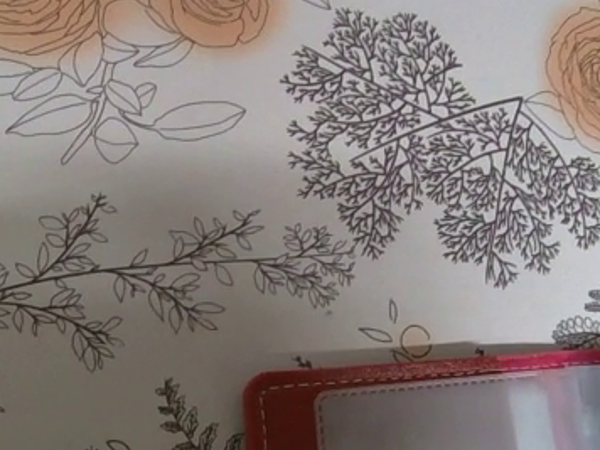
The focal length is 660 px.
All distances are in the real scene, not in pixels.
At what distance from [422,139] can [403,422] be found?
6.5 cm

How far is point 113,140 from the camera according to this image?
0.135 m

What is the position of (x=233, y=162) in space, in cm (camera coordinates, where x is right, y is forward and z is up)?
(-1.5, 14.3, 1.3)

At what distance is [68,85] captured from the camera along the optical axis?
0.441 feet

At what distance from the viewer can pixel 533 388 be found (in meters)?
0.156

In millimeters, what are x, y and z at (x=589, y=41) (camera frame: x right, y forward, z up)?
(74, 183, 47)

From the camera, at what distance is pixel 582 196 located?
172 mm

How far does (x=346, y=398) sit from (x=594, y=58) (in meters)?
0.112

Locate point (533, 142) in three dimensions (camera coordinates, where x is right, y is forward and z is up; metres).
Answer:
(0.057, 0.171, 0.020)

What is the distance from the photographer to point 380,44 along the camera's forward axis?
0.162 metres

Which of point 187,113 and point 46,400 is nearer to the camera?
point 46,400

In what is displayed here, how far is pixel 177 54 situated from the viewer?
144 millimetres

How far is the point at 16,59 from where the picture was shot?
0.433 ft

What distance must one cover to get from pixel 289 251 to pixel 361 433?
0.042 metres

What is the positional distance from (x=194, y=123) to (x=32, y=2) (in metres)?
0.043

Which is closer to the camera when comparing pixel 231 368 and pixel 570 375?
pixel 231 368

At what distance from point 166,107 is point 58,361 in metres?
0.058

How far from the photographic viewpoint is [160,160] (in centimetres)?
13.8

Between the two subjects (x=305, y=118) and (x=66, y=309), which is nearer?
(x=66, y=309)

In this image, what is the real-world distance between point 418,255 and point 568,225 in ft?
0.137

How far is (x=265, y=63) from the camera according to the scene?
15.1 centimetres
